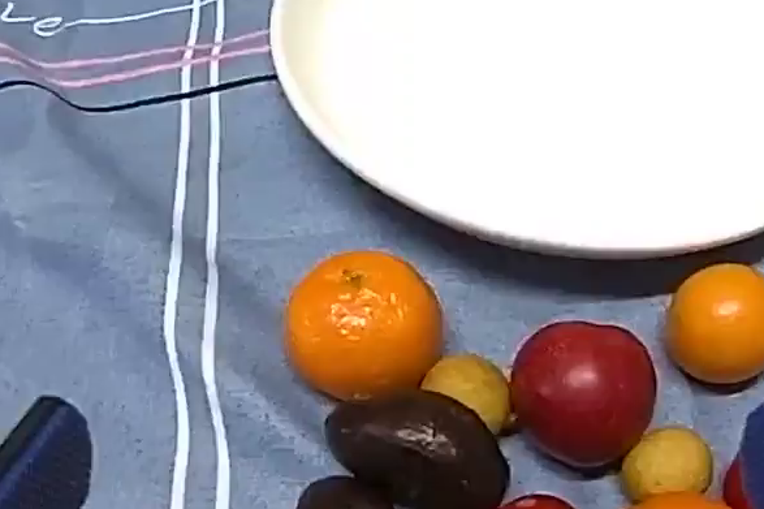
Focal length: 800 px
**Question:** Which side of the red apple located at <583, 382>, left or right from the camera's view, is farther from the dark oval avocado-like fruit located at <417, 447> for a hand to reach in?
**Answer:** right

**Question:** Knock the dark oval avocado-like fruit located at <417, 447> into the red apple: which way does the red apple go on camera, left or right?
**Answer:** right

